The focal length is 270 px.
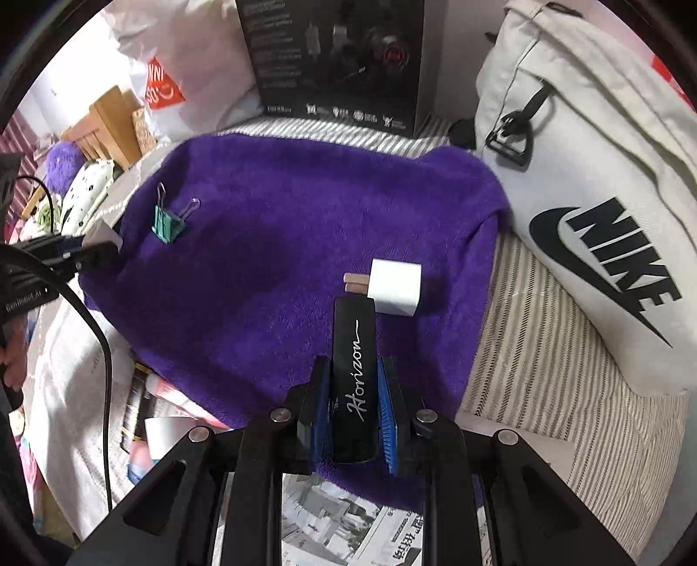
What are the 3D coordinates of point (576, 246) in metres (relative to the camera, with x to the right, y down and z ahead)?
(0.148, -0.034, 0.131)

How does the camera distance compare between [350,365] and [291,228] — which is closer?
[350,365]

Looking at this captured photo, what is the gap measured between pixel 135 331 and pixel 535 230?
313mm

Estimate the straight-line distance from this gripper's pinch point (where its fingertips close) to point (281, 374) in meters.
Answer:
0.052

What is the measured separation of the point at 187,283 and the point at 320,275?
0.111 meters

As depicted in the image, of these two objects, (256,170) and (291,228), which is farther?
(256,170)

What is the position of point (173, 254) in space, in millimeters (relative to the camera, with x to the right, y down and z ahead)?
(-163, -38, 198)

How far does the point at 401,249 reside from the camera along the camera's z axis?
0.185 m

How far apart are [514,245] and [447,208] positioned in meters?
0.068

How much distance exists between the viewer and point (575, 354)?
5.87 inches

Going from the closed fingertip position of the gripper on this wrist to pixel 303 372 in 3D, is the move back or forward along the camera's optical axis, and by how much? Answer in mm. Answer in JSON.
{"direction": "forward", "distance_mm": 24}

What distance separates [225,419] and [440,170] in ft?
0.695

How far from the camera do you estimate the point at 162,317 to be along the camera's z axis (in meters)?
0.173

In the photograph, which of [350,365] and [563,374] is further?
[563,374]

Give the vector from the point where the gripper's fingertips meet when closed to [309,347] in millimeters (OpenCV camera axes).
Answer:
(-28, -5, 30)

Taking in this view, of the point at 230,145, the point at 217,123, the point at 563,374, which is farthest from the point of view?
the point at 217,123

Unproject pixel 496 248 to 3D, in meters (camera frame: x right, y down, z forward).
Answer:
(0.113, -0.038, 0.190)

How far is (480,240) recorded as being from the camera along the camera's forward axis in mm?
154

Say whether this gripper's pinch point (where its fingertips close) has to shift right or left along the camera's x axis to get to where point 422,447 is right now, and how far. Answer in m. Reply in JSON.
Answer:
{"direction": "right", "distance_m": 0.019}

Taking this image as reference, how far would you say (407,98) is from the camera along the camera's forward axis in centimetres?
21.0

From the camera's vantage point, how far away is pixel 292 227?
0.200 m

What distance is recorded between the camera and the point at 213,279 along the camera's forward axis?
0.184m

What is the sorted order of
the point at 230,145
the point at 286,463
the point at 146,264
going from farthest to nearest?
the point at 230,145, the point at 146,264, the point at 286,463

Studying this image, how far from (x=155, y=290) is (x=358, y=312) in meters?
0.181

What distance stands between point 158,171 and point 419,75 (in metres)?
0.288

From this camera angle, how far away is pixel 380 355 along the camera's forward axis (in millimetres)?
154

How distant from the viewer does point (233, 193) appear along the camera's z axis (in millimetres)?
224
